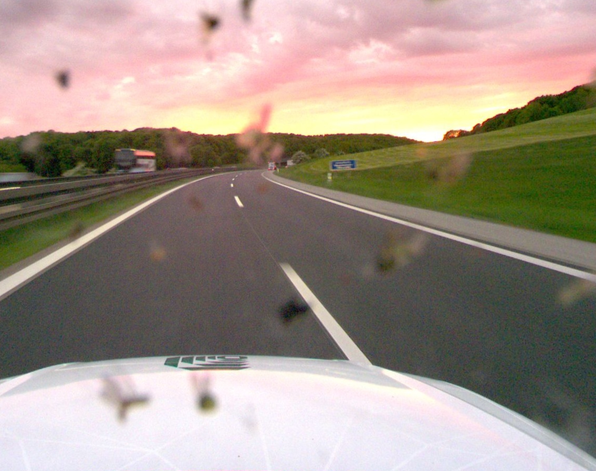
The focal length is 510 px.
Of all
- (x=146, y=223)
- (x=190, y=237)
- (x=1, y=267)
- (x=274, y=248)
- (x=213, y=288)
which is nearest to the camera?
(x=213, y=288)

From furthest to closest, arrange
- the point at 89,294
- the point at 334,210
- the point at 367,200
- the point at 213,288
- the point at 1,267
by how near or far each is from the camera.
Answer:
the point at 367,200, the point at 334,210, the point at 1,267, the point at 213,288, the point at 89,294

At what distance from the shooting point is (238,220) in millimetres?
13906

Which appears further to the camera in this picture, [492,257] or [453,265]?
[492,257]

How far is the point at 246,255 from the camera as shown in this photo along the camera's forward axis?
8.66 m

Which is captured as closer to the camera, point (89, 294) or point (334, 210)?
point (89, 294)

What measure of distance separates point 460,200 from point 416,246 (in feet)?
29.9

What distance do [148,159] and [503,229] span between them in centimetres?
6109

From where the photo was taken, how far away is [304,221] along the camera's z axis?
13.8 meters

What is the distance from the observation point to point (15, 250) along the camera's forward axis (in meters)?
8.19

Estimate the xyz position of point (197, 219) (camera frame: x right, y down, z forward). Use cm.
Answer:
(-285, -41, 1390)

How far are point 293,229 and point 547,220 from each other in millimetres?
5719

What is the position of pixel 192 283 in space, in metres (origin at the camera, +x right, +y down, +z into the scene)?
(-1.41, 0.62, 6.59)

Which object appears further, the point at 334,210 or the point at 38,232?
the point at 334,210

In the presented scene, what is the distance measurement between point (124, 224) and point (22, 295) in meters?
7.24

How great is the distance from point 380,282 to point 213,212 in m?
10.2

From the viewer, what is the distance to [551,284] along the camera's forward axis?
706cm

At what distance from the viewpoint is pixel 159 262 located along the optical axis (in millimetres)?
7898

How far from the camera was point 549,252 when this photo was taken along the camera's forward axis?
952 cm

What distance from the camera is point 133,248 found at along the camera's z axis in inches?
355

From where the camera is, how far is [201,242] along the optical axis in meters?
9.92

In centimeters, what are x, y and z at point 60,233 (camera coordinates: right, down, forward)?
(-512, 1, 1025)

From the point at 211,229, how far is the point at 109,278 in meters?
5.37
